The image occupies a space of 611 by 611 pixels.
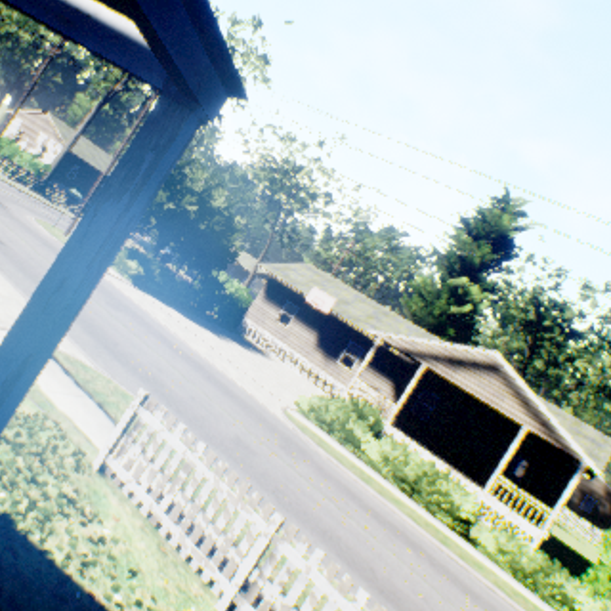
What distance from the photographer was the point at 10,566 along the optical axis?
5.57m

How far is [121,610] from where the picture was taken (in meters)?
6.09

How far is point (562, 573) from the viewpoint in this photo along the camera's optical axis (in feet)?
68.5

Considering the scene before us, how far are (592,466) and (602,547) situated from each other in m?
3.35

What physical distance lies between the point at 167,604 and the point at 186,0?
628cm

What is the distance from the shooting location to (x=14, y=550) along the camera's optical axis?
18.8ft

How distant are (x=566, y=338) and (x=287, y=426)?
49.7 m

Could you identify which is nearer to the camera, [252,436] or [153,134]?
[153,134]

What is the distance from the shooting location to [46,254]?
2170 centimetres

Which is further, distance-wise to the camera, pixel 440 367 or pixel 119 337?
pixel 440 367

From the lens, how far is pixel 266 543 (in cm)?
742

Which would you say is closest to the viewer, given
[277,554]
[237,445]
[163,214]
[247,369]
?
[277,554]

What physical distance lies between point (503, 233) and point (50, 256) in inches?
1454

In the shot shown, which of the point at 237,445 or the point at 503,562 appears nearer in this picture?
the point at 237,445

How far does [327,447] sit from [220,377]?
4.21 m

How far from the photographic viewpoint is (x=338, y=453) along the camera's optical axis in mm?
21681

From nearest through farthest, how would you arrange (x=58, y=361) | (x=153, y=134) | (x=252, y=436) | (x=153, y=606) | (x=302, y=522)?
(x=153, y=134) → (x=153, y=606) → (x=58, y=361) → (x=302, y=522) → (x=252, y=436)

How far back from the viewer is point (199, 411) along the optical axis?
49.8 feet

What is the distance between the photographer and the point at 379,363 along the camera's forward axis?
3764 centimetres

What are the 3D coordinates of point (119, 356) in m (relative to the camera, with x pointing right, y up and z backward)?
(-4.69, -1.25, -14.97)

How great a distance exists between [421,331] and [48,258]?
26689 mm

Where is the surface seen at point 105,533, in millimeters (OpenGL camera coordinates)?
(-2367, -2652, -7218)

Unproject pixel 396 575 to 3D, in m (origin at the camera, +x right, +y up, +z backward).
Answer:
(1.68, -5.33, -13.40)
